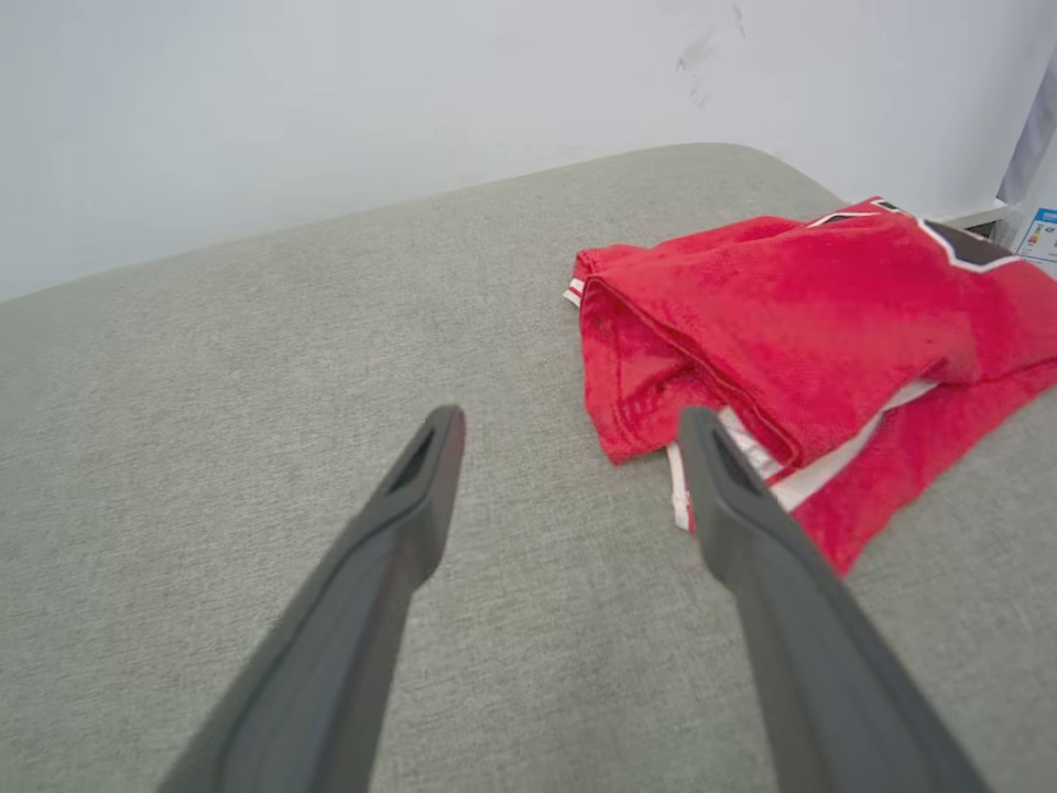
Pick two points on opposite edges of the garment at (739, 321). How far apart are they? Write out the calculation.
True size ~ 19.7 cm
Opposite edges: (593, 250), (980, 438)
Size in pixels = sqrt((980 - 593)**2 + (438 - 250)**2) = 430 px
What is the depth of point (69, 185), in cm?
53.8
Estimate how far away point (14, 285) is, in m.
0.585
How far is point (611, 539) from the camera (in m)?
0.199
